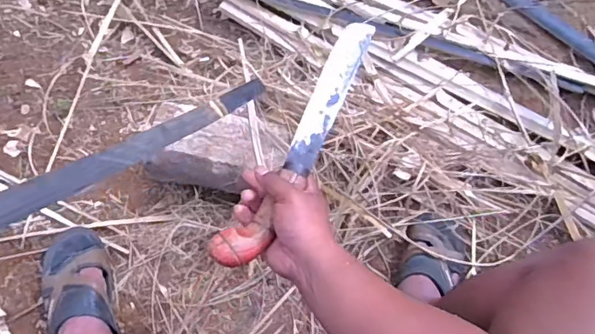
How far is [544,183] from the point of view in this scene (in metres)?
0.939

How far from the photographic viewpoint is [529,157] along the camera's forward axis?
0.960 metres

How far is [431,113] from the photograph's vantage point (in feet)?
3.223

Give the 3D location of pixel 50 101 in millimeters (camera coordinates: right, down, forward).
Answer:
(-450, -120, 946)

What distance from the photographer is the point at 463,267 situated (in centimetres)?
89.7

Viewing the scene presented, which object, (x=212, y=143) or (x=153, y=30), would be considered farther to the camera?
(x=153, y=30)

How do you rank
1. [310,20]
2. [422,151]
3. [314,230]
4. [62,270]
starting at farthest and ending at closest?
[310,20], [422,151], [62,270], [314,230]

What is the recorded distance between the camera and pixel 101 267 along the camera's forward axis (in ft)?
2.679

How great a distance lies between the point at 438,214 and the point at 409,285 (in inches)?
5.73

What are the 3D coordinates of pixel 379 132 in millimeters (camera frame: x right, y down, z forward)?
(148, -62, 941)

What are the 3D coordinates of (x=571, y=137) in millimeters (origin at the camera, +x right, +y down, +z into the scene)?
(518, -55, 984)

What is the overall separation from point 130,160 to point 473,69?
30.03 inches

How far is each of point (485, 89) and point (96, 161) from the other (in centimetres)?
79.2

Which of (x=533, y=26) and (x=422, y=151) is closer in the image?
(x=422, y=151)

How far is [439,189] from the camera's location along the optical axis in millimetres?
923

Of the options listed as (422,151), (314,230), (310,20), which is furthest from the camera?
(310,20)

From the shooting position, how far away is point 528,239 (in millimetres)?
927

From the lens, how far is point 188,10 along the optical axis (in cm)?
104.7

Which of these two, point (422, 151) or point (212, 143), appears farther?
point (422, 151)

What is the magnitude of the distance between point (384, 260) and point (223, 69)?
0.467m

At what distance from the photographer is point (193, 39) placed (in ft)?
3.327

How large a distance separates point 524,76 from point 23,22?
0.985 m

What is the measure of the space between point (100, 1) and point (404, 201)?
713 millimetres
